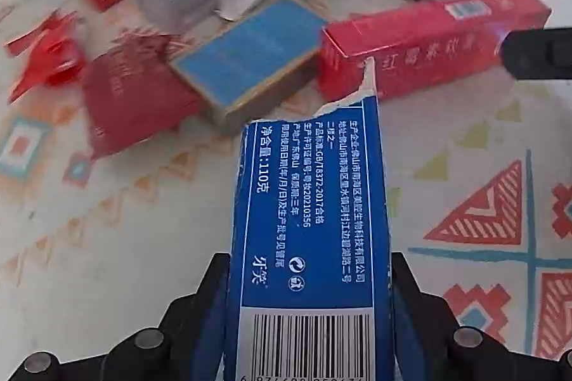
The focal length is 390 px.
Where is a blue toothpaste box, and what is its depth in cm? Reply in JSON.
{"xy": [309, 242], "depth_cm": 11.1}
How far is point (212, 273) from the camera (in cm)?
10.4
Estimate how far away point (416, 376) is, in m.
0.074
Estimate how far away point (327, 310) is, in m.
0.100
